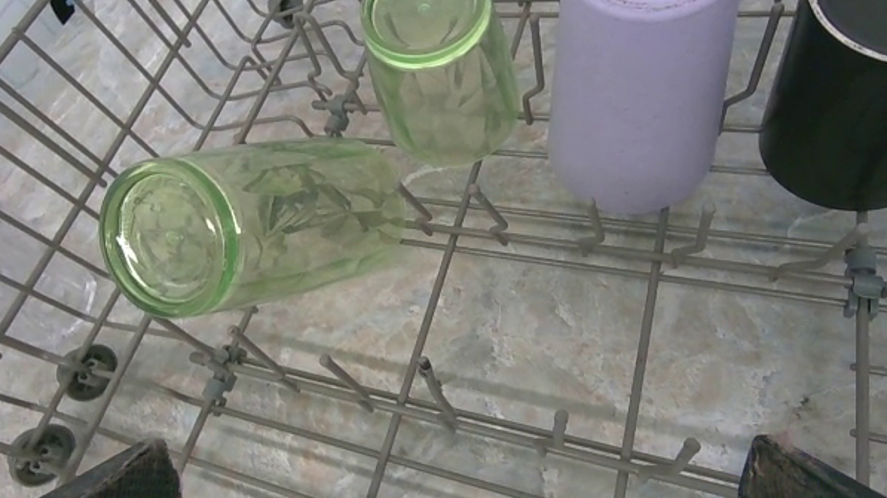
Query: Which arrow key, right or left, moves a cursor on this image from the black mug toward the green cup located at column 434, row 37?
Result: left
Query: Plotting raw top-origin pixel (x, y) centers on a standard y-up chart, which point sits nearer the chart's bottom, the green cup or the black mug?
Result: the green cup
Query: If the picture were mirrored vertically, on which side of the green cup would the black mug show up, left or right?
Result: right
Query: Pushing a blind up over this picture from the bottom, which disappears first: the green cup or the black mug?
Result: the black mug
